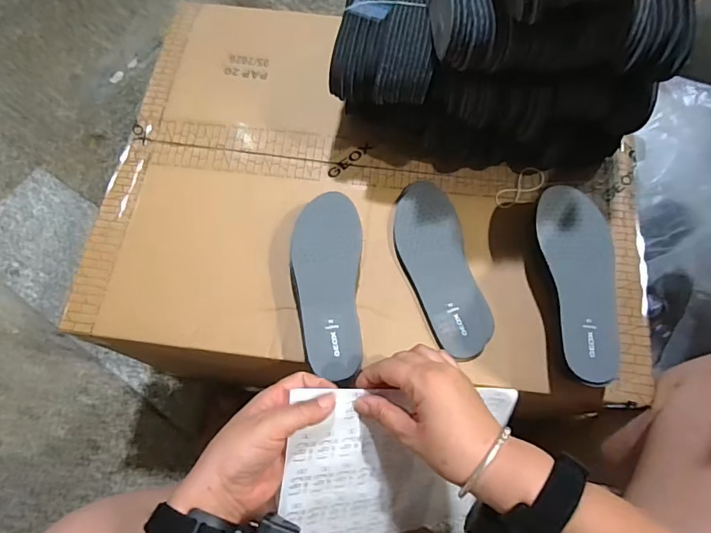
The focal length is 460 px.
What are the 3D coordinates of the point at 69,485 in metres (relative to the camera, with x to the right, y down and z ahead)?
(-0.451, 0.345, 0.730)

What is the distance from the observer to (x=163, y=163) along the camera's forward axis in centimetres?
54.8

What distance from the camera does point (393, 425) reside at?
354 millimetres

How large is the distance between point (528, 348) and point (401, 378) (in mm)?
190

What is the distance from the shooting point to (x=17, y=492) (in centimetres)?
73.2

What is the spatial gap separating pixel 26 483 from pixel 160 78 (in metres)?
0.664

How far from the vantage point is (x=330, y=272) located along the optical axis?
0.459m

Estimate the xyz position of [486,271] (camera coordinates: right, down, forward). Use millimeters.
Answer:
(142, 5, 503)

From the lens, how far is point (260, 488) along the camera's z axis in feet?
1.122

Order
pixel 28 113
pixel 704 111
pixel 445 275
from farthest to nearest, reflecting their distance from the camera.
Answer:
pixel 28 113 > pixel 704 111 > pixel 445 275

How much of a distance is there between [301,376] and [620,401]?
314mm

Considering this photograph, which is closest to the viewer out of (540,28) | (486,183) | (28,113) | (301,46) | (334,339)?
(540,28)

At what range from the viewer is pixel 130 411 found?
2.529ft

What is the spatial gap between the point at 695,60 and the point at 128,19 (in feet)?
4.352

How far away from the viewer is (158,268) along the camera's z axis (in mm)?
503

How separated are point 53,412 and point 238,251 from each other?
0.515 meters

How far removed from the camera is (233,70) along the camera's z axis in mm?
603

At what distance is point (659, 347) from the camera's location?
0.692 metres

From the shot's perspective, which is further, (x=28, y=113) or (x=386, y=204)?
(x=28, y=113)

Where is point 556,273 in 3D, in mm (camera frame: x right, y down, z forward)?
(195, 7, 450)

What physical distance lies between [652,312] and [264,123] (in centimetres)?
62.6

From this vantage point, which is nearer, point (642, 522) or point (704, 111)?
point (642, 522)

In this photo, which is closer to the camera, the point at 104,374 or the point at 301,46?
the point at 301,46
